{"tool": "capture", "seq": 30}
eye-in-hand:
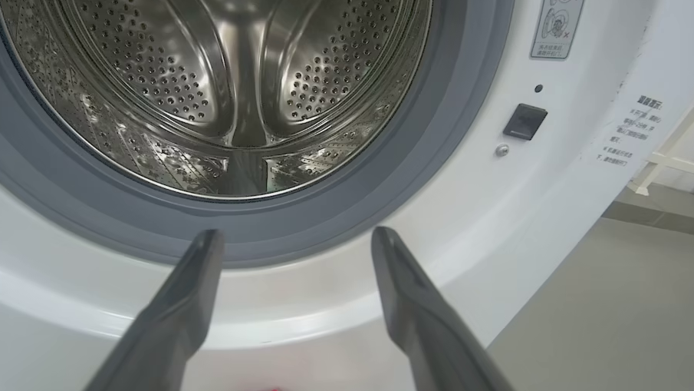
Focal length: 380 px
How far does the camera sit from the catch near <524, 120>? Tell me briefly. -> Depth: 26.8 centimetres.
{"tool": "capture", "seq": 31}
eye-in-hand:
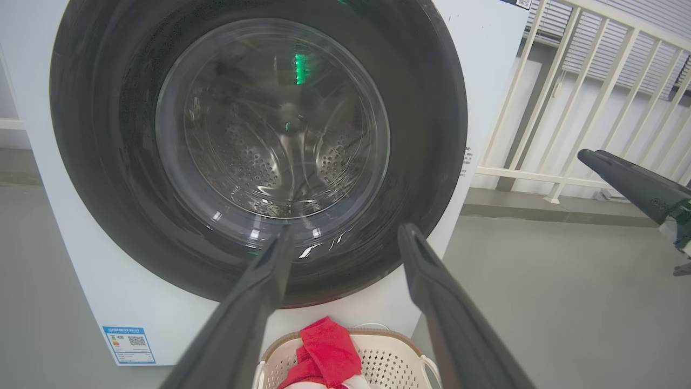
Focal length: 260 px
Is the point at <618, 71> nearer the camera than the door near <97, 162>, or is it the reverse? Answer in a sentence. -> That's the door near <97, 162>.
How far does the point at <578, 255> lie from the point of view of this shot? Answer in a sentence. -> The depth is 124.6 centimetres.
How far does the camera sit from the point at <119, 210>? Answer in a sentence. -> The point at <119, 210> sits about 32.5 centimetres away.
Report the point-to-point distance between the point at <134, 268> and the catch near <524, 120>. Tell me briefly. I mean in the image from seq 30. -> ~30.6 centimetres
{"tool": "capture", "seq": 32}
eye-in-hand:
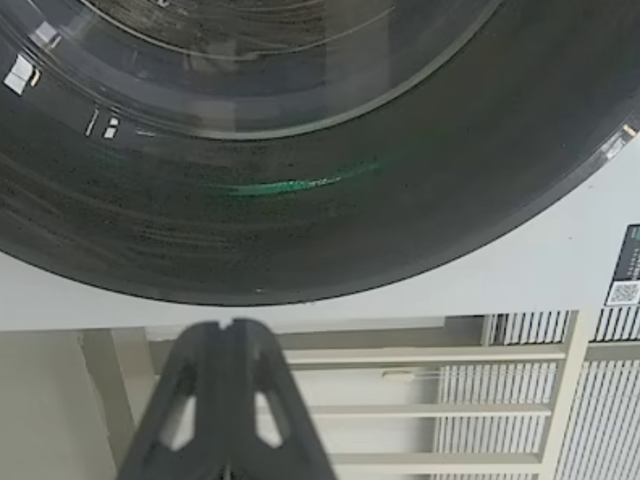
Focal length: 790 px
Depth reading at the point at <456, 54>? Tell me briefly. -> About 43.6 centimetres.
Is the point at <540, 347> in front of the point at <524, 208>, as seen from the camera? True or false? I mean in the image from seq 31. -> True.
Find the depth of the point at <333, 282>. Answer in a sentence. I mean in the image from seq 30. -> It's 32.5 centimetres away.
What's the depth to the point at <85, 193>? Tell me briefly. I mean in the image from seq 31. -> Depth: 30.7 centimetres.
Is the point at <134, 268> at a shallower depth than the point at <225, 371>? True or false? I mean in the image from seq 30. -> True.
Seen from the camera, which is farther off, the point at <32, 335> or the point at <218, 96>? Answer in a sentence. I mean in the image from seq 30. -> The point at <218, 96> is more distant.
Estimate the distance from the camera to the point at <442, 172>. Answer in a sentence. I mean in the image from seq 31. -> The camera is 37.1 centimetres from the point at <442, 172>.
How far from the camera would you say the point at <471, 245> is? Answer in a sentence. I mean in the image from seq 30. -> It's about 31.3 centimetres away.
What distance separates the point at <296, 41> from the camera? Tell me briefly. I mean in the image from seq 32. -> Depth: 45.5 centimetres.
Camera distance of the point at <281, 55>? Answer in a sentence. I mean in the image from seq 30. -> Its depth is about 55.4 centimetres.
